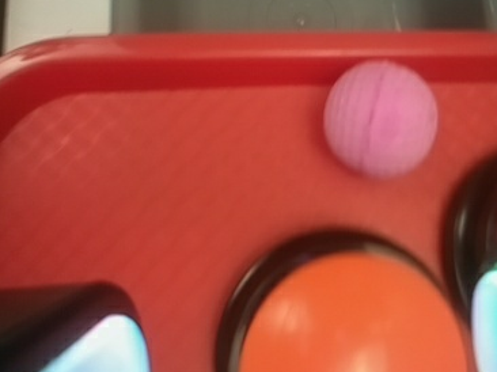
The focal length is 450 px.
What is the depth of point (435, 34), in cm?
17.5
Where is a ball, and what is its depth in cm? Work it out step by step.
Position in the image: (379, 117)
Opposite edges: (369, 175), (392, 61)
Size in the image = sqrt((392 - 369)^2 + (175 - 61)^2) = 116 px
Physical size ≈ 4.0 cm
Depth = focal length * physical size / size in the image = 450 * 4.0 / 116 = 15.5 cm
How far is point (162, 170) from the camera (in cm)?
16.4
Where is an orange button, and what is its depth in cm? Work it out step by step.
Position in the image: (351, 360)
Opposite edges: (241, 358), (466, 358)
Size in the image = 466 - 241 = 225 px
Physical size ≈ 6.9 cm
Depth = focal length * physical size / size in the image = 450 * 6.9 / 225 = 13.8 cm
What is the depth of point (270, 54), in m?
0.165
